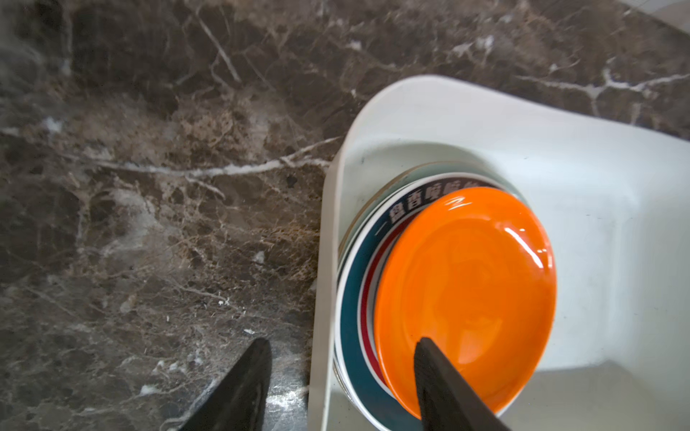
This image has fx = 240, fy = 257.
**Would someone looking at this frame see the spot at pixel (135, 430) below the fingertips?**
yes

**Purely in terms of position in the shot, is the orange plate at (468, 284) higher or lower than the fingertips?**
higher

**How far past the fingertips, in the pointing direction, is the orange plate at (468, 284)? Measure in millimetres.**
73 millimetres

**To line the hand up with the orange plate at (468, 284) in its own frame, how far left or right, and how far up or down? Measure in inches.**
right by 3.7 inches and down by 1.3 inches

